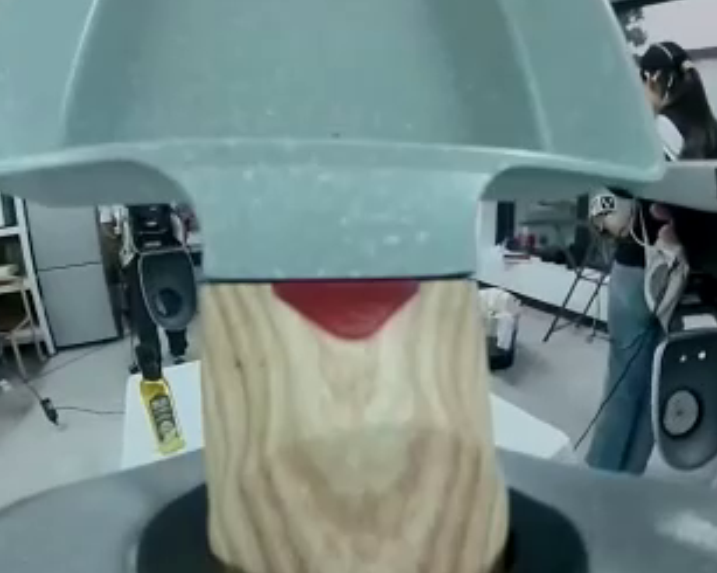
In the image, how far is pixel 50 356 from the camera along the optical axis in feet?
7.537

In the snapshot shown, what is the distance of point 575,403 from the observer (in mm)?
1883

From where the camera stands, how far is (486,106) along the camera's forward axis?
0.121 m

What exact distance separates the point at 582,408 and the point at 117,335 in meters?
3.411

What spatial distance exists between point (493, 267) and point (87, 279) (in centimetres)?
378.2

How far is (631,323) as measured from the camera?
1068 millimetres

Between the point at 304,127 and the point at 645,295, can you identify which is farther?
the point at 645,295

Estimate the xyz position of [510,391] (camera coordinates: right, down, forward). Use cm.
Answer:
(92.1, 65.4, 204.5)

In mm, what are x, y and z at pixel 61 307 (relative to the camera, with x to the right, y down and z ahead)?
(-2355, 217, 2344)

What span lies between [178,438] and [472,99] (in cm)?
70.5

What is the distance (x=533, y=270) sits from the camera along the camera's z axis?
324.6cm

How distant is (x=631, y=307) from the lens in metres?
1.056

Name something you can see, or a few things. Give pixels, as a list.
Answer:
- pale wooden handle (353, 454)
- pan (297, 10)

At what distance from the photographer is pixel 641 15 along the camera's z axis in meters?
1.931

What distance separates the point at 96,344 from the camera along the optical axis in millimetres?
2528

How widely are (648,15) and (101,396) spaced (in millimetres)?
4923
